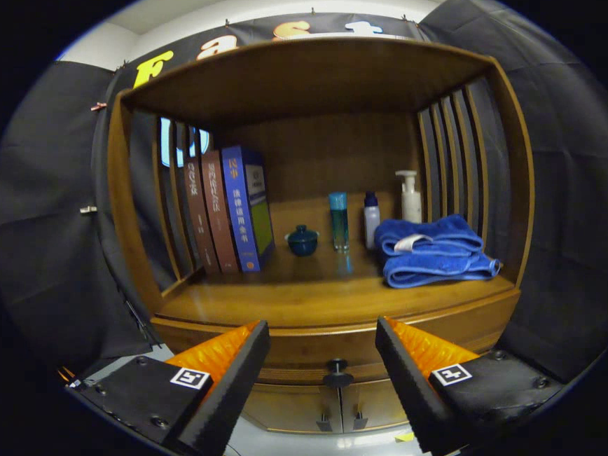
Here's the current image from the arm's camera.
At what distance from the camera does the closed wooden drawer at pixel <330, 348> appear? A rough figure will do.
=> 23 centimetres.
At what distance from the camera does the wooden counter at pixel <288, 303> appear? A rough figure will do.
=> 30 centimetres.
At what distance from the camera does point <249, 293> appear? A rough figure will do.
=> 34 centimetres.
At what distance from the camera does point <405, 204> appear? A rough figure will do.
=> 45 centimetres.
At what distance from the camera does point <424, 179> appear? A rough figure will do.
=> 49 centimetres.
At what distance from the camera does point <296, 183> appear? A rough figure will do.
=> 55 centimetres.
